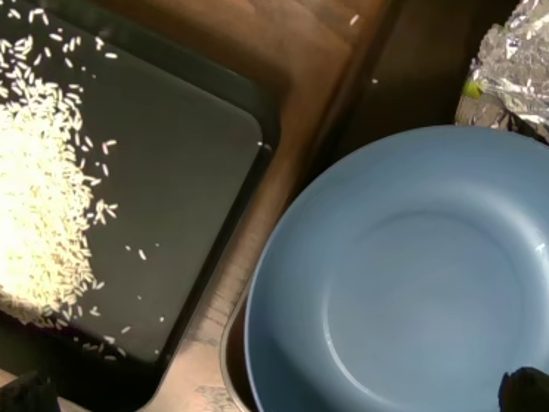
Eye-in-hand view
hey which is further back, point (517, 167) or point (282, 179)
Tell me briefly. Between point (517, 167) and point (282, 179), the greater distance from the camera belongs to point (282, 179).
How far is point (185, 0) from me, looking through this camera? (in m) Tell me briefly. From the lens, point (185, 0) is about 0.277 m away.
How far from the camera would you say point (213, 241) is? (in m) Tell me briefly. Relative to the camera, point (213, 241) sits at a depth of 0.278 m.
